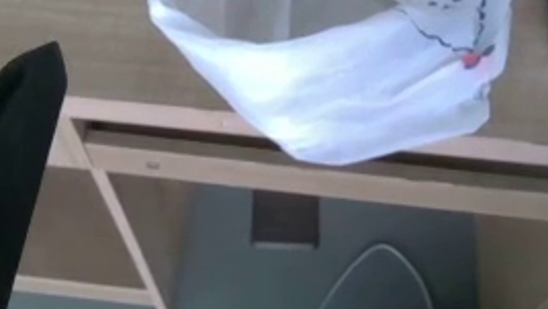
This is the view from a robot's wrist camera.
Say the depth of the spot at 97,244. In inches, please.
40.7 inches.
the camera and the spot at 254,17 more than 10 inches apart? Reply YES or NO.
YES.
What's the depth of the spot at 185,68 in this frame? In inches, please.
18.8 inches.
Give me the depth of the spot at 295,11. In inches, please.
19.5 inches.
What distance separates the spot at 508,240 from the camera? In inches, please.
39.4 inches.
Depth reading at the spot at 221,111? In inches, please.
18.2 inches.
How far from the camera would you say the spot at 160,222 is? In inches, please.
36.5 inches.
Give the 3D distance separating the spot at 221,111 and the spot at 254,17. In inches, please.
3.2 inches.
